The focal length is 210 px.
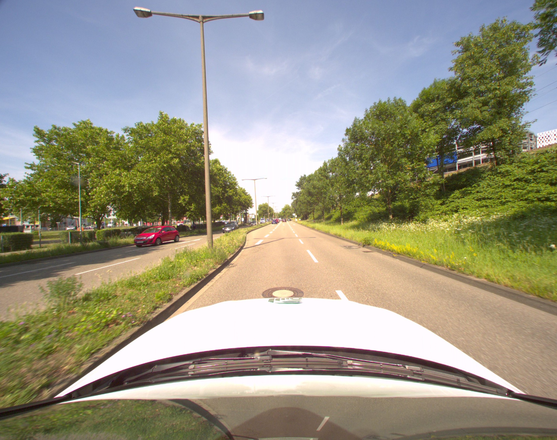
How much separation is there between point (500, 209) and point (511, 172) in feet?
17.2

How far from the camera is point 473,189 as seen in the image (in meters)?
15.6

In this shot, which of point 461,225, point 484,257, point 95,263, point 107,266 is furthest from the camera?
point 461,225

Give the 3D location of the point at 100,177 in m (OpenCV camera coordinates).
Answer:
(-21.36, -4.74, 24.44)

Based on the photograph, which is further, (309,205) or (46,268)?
(309,205)

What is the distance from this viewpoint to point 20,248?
1761 cm

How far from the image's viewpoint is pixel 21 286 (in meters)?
5.67

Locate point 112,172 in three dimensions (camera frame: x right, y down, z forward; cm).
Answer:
(-1848, -493, 2263)

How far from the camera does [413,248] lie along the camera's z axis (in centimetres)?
731

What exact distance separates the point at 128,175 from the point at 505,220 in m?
30.3

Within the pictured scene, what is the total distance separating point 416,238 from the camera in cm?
903

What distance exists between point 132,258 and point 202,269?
23.0ft

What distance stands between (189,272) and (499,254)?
802 cm

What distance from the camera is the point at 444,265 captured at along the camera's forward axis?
568 centimetres

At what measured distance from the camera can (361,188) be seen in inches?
635

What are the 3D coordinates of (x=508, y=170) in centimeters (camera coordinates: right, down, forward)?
(1517, -316, 1398)

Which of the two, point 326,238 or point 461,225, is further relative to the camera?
point 326,238

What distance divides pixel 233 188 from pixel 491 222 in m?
40.8

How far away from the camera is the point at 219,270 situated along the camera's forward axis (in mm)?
6229

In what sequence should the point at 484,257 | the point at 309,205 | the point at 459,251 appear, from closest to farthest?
1. the point at 484,257
2. the point at 459,251
3. the point at 309,205

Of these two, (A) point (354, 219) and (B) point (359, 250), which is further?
(A) point (354, 219)

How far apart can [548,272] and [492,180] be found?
46.3ft

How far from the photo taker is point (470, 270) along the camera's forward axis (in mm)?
4930
